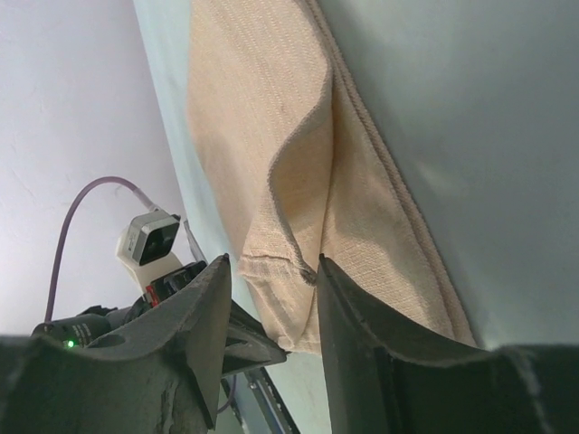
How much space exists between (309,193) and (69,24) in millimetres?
700

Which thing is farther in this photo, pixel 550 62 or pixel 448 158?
pixel 448 158

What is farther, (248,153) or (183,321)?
(248,153)

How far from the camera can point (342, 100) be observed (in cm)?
14.3

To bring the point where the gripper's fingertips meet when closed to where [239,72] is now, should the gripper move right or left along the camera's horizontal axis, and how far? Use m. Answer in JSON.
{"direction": "left", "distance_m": 0.025}

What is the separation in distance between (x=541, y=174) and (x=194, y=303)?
8.6 cm

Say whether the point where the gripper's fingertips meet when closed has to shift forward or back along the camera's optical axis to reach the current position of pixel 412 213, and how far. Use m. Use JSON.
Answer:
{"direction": "back", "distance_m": 0.019}

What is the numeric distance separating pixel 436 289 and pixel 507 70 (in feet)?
0.23

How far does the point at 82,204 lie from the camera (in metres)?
0.79

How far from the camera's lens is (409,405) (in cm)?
5.4

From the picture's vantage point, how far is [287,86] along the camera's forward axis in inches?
7.32

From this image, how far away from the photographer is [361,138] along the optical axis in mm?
139

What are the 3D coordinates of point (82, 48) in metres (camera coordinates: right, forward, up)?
(-0.368, 0.677, 0.300)

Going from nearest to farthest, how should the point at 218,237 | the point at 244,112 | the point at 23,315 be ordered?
the point at 244,112
the point at 218,237
the point at 23,315

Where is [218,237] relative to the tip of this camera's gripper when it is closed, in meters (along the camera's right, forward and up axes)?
(-0.089, 0.371, -0.010)

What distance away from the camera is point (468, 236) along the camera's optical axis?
0.374 ft

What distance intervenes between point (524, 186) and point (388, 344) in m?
0.05

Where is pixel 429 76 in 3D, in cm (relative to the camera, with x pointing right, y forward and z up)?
(3.9, 11.0, 3.9)

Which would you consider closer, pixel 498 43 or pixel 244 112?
pixel 498 43

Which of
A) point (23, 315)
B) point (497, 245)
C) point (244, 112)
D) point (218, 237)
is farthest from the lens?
point (23, 315)

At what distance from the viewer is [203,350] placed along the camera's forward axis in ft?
0.29

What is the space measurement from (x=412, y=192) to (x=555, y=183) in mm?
48

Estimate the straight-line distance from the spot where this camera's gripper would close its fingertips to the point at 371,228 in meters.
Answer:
0.04

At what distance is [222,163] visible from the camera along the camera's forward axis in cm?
33.0

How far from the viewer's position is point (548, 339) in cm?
10.0

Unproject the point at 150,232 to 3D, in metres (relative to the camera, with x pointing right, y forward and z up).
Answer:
(-0.122, 0.337, -0.014)
